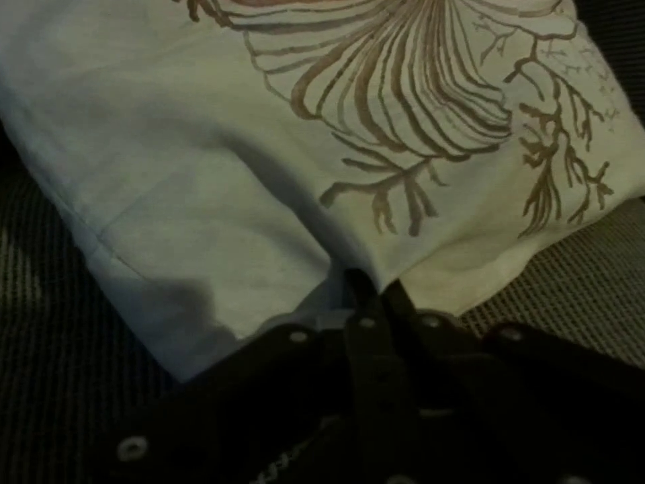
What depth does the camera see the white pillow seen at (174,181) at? 18.5 centimeters.
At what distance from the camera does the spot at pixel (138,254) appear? Maybe 17.8 centimeters.
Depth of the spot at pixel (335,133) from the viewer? Roughly 18.9 centimeters from the viewpoint.
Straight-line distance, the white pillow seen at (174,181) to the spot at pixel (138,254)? Approximately 3.1 centimeters.
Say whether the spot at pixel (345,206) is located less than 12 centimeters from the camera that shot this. No.
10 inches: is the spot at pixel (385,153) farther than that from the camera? No.
